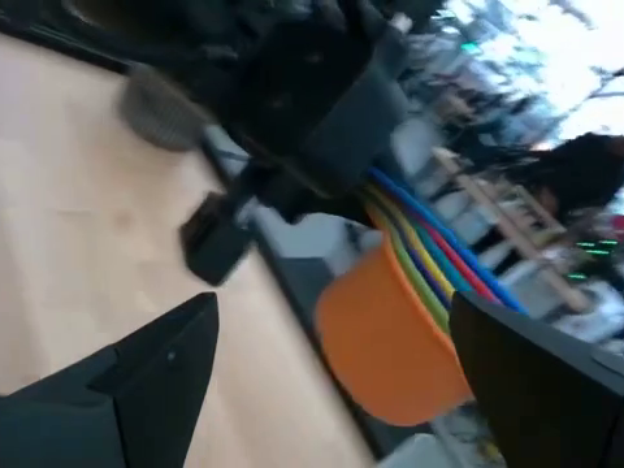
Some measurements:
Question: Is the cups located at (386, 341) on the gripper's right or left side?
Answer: right

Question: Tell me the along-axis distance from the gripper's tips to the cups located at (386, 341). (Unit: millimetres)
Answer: 68

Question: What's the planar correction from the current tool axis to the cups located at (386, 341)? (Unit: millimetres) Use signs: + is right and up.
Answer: (33, -57)

